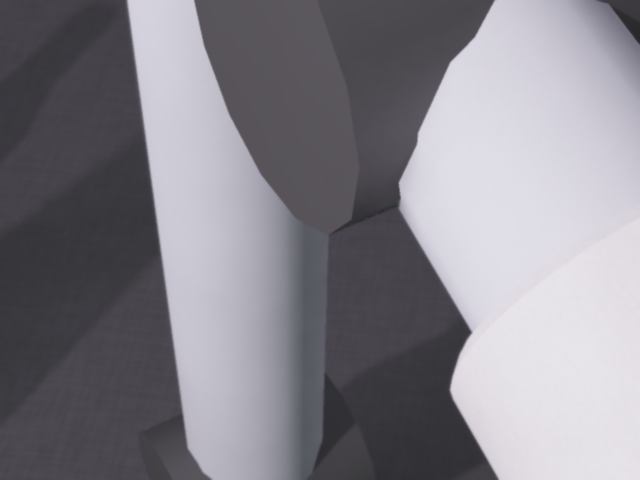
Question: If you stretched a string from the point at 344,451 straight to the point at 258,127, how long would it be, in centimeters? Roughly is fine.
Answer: About 27 cm.

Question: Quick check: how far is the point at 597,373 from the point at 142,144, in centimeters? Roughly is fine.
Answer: About 69 cm.

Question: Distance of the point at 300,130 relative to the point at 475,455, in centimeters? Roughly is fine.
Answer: About 45 cm.

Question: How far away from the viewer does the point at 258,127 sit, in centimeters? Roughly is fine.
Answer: About 26 cm.

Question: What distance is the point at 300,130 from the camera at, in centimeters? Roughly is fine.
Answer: About 23 cm.

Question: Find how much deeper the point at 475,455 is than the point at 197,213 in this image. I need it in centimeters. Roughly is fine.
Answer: About 30 cm.

